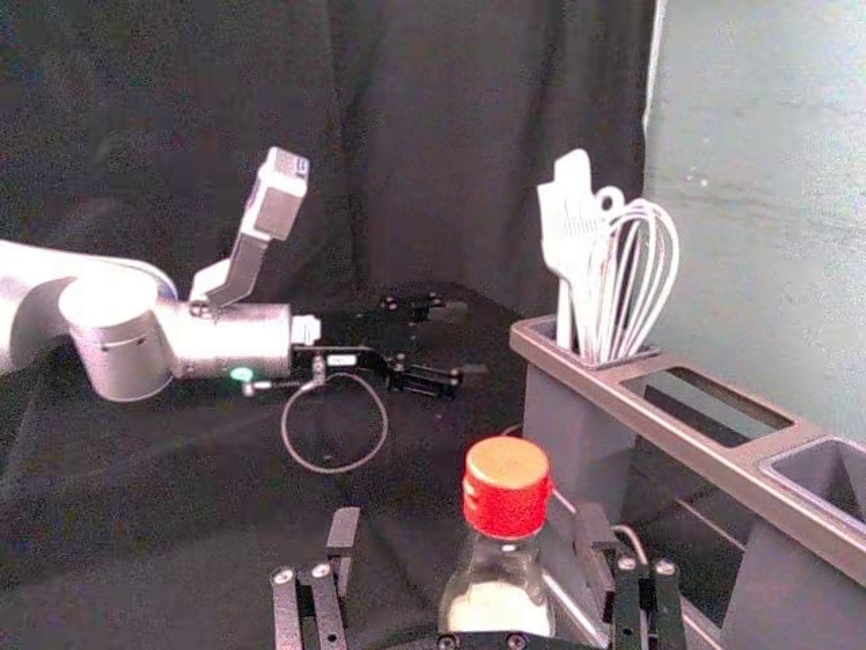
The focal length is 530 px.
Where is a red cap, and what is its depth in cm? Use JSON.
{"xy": [506, 481], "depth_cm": 17.5}
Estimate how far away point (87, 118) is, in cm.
66.5
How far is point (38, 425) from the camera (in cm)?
52.1
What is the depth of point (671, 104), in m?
0.826
